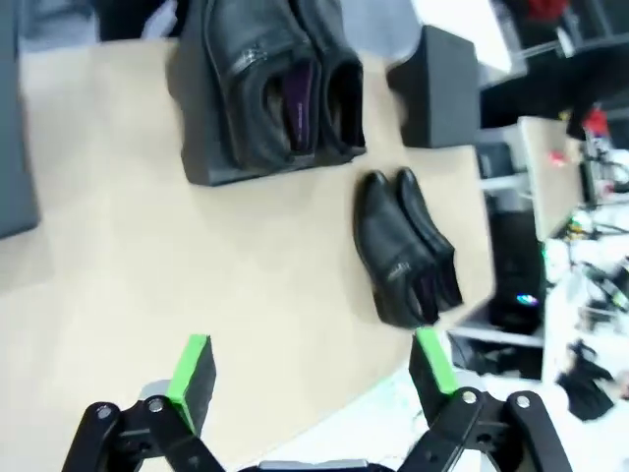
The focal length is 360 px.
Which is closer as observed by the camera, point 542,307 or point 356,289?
point 356,289

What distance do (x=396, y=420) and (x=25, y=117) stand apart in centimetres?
97.9

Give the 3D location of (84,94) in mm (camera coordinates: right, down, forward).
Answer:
(-273, -174, 336)

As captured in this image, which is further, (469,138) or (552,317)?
(552,317)

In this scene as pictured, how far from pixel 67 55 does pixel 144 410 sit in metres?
0.44

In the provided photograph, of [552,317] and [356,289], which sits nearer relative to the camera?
[356,289]

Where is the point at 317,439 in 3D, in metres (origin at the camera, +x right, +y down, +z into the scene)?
(0.009, 0.423, 0.685)

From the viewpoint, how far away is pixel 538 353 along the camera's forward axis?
1.92m

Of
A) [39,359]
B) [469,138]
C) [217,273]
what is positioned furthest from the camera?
[469,138]

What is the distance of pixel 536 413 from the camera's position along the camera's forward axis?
0.280 feet

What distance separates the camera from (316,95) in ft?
1.08

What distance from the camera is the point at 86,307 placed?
337 millimetres

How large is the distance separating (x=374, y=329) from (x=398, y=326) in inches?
1.63

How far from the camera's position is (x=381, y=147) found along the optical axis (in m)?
0.62

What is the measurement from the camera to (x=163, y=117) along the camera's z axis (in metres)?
0.40

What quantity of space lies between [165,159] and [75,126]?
12.2 centimetres

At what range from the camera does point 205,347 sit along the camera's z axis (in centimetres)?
13.1

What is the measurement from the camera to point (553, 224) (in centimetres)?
160.7

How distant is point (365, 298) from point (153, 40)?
50.9 cm

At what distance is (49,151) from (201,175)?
187 millimetres

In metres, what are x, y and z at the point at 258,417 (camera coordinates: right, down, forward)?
(-0.078, 0.249, 0.459)

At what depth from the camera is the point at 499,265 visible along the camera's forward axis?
7.862 ft

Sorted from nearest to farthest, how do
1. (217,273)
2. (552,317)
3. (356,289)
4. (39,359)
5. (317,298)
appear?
1. (39,359)
2. (217,273)
3. (317,298)
4. (356,289)
5. (552,317)
